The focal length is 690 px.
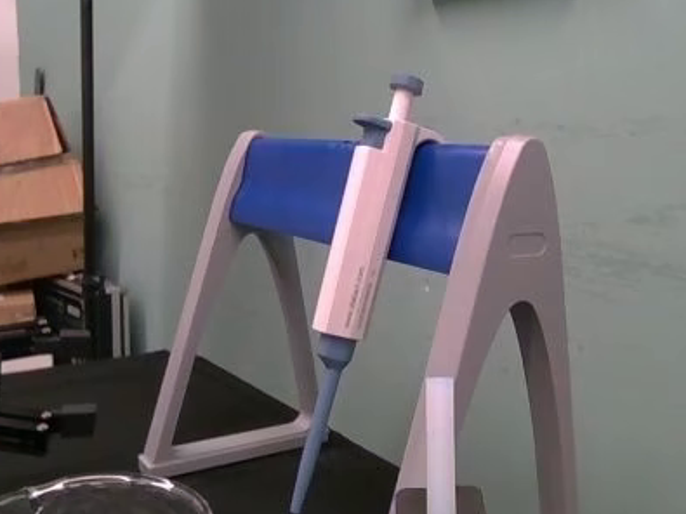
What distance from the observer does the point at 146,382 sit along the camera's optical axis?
755mm

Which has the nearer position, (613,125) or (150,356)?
(613,125)

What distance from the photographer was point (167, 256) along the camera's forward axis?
1.569m

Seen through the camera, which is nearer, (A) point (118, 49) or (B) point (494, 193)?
(B) point (494, 193)

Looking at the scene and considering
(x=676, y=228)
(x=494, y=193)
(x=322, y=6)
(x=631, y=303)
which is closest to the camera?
(x=494, y=193)

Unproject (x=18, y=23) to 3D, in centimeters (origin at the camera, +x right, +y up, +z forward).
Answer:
(-110.9, 80.2, 243.0)

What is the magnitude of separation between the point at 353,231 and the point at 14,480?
361 millimetres

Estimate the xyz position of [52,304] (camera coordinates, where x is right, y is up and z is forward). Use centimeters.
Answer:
(-73.1, -12.1, 178.8)

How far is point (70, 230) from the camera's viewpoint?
1796 millimetres

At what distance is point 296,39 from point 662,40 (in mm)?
633

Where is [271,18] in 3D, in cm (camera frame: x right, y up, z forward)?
(-11.9, 40.4, 117.0)

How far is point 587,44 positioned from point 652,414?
388 millimetres

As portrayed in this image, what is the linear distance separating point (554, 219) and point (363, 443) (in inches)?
30.02

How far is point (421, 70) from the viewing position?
2.946 ft

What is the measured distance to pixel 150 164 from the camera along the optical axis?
1.610 m

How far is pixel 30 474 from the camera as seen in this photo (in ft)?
1.789

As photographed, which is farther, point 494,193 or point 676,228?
point 676,228

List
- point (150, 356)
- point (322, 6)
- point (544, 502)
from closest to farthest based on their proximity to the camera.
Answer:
point (544, 502) → point (150, 356) → point (322, 6)

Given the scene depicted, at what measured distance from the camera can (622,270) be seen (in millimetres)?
681

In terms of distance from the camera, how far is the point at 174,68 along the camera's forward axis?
4.835 feet

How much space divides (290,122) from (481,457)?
2.024ft

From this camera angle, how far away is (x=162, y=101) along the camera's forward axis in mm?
1533

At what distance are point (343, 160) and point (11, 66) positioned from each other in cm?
240.6
